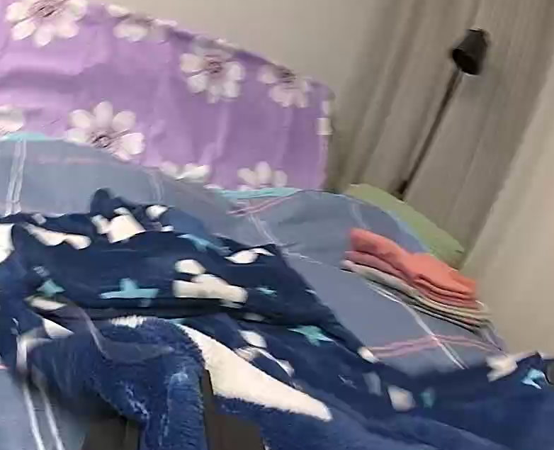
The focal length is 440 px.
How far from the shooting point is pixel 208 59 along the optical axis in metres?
1.432

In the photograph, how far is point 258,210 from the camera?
117.5cm

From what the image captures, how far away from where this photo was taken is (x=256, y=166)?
1.532 meters

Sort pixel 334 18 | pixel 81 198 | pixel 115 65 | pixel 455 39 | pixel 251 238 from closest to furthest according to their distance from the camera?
pixel 81 198, pixel 251 238, pixel 115 65, pixel 455 39, pixel 334 18

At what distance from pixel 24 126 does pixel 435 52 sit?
5.120ft

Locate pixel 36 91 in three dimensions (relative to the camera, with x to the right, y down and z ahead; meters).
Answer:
(-0.660, -0.405, 1.071)

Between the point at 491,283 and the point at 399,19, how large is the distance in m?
1.195

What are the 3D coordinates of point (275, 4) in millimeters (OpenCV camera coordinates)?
(35, -888, 1613)

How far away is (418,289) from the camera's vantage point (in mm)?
763

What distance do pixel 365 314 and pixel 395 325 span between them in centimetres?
5.6

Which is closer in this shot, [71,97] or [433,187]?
[71,97]

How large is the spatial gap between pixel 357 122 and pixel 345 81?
0.204 meters

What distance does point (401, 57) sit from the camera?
5.879 feet

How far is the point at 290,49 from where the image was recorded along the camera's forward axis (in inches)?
68.42

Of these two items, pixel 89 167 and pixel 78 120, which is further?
pixel 78 120

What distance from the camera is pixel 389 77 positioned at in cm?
184.4

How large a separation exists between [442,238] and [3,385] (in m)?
1.374

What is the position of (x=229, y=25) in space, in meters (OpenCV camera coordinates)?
(-0.144, -0.759, 1.537)

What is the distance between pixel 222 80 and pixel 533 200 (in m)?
1.134

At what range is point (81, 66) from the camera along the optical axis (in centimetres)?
115.8

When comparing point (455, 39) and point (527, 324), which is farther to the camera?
point (455, 39)

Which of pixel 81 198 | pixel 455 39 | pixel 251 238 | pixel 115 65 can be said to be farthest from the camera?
pixel 455 39

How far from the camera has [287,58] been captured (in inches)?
68.76
